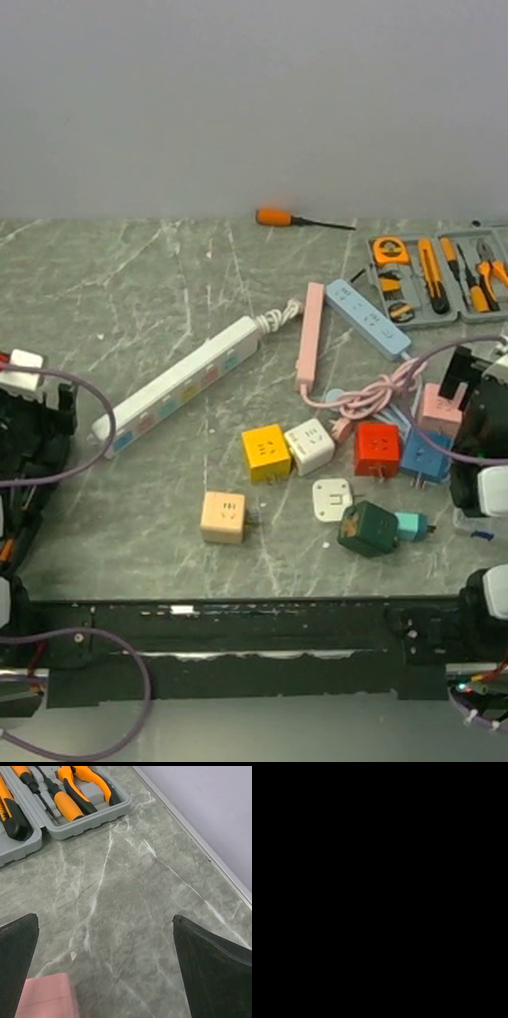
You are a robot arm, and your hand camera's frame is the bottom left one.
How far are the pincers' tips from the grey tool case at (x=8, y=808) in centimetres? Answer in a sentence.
It's 21.1 centimetres.
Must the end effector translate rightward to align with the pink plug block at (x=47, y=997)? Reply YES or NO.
NO
